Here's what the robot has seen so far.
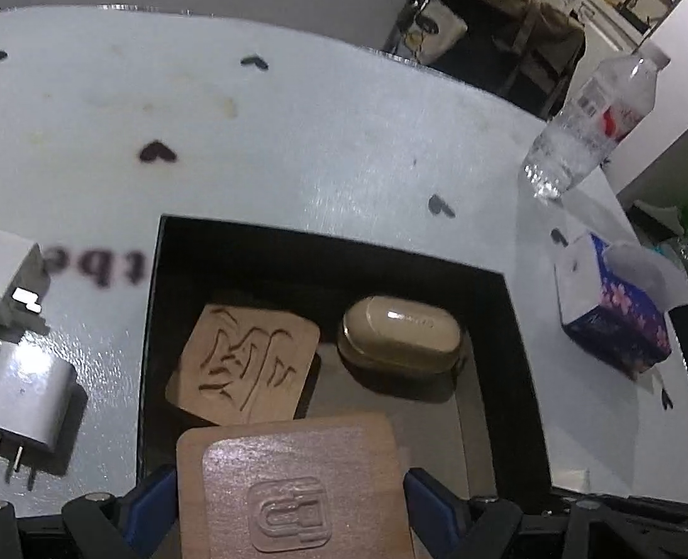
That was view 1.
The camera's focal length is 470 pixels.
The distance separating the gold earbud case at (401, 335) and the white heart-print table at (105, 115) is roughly 10.7 inches.
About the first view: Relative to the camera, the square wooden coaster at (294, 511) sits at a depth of 4.7 inches.
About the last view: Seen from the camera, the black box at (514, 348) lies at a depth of 9.9 inches.
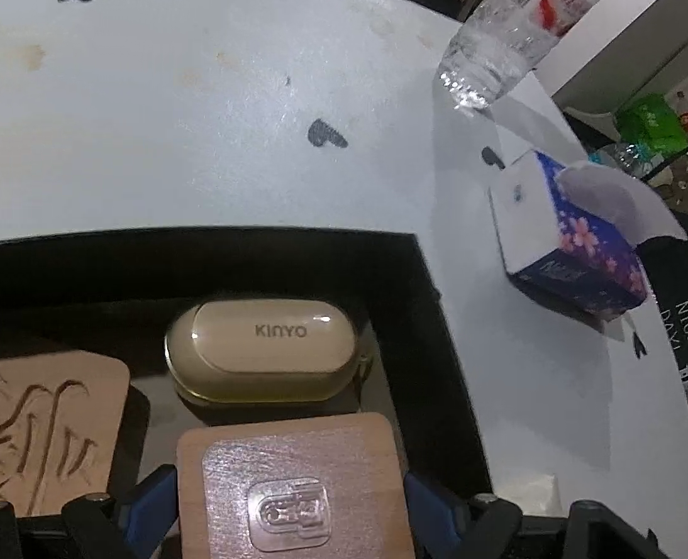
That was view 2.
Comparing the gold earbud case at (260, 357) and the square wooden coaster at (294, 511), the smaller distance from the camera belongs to the square wooden coaster.
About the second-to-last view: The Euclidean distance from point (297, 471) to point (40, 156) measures 11.2 inches.
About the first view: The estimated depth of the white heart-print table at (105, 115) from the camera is 12.3 inches.
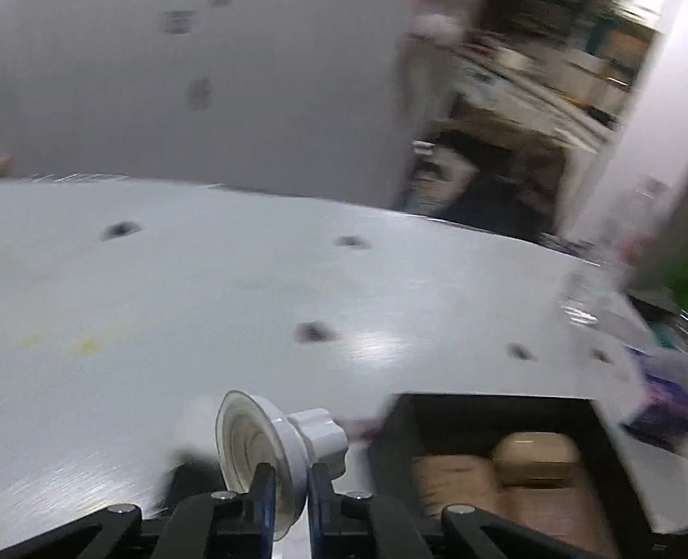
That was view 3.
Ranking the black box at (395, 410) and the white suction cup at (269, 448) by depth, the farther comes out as the black box.
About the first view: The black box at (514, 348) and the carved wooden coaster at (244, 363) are 5.8 inches apart.
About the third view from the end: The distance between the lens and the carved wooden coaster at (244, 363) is 8.8 inches.
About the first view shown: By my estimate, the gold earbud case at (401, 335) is 9.9 inches from the camera.
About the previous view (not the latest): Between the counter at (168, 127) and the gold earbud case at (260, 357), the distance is 6.0 inches.
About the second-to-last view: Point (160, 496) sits 4.2 inches from the camera.
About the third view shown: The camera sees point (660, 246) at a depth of 62.0 inches.
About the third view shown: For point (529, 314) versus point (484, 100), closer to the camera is point (529, 314).
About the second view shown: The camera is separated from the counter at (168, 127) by 9.2 inches.
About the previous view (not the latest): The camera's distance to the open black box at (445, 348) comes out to 6.3 inches.
